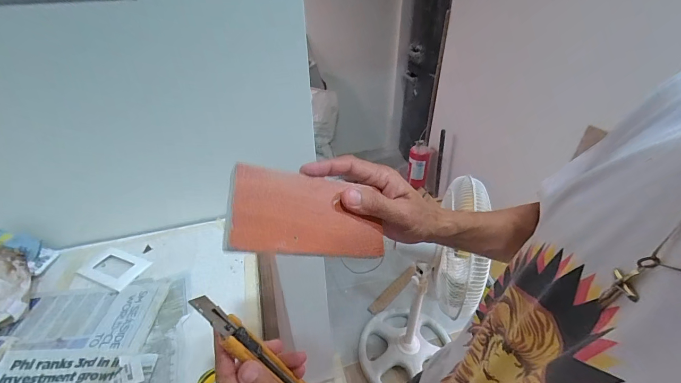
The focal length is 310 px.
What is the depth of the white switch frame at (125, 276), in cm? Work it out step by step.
Edge pixels: (76, 272), (151, 262)
Physical span ~ 14.2 cm
Span in pixels = sqrt((151 - 76)**2 + (272 - 262)**2) = 76 px
Depth = focal length * physical span / span in pixels = 310 * 14.2 / 76 = 57.9 cm
